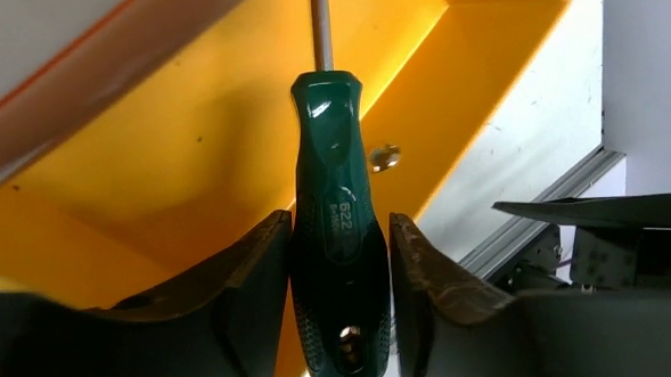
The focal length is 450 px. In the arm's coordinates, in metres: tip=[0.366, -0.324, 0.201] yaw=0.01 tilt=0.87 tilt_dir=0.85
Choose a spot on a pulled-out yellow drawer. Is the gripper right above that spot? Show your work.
Pulled-out yellow drawer: at (195, 155)
Going straight down, the gripper lands at: (339, 220)
Offset right in the picture: about -0.020 m
Offset up in the picture: about 0.009 m
Picture right, in the arm's axes = (cos(yaw), sin(yaw)) = (cos(0.01), sin(0.01)) = (1.000, 0.010)
Picture up, in the arm's axes = (-sin(yaw), cos(yaw)) = (-0.010, 1.000)
Move = offset right * picture right + offset up * picture up = -0.020 * (1.000, 0.010) + 0.009 * (-0.010, 1.000) = (-0.020, 0.009) m
Goal = tip + move = (0.366, -0.324) + (-0.020, 0.009) = (0.346, -0.315) m
Length of the move = sqrt((-0.020)^2 + 0.009^2) = 0.022 m
Lined up (within 0.02 m)? 0.022 >= 0.02, so no
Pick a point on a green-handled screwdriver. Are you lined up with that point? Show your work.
Green-handled screwdriver: at (332, 145)
Going straight down, the gripper lands at: (339, 220)
Offset right in the picture: about -0.010 m
Offset up in the picture: about 0.028 m
Picture right, in the arm's axes = (cos(yaw), sin(yaw)) = (cos(0.01), sin(0.01)) = (1.000, 0.010)
Picture up, in the arm's axes = (-sin(yaw), cos(yaw)) = (-0.010, 1.000)
Move = offset right * picture right + offset up * picture up = -0.010 * (1.000, 0.010) + 0.028 * (-0.010, 1.000) = (-0.010, 0.028) m
Goal = tip + move = (0.366, -0.324) + (-0.010, 0.028) = (0.356, -0.296) m
Length of the move = sqrt((-0.010)^2 + 0.028^2) = 0.030 m
Lined up (within 0.02 m)? 0.030 >= 0.02, so no
